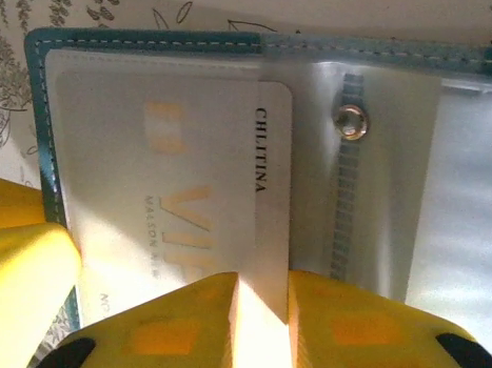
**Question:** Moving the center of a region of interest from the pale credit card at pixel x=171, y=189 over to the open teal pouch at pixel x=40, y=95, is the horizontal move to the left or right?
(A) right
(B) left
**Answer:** B

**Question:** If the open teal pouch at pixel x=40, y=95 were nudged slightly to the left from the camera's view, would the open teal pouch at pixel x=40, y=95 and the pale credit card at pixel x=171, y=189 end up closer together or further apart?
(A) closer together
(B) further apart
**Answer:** B

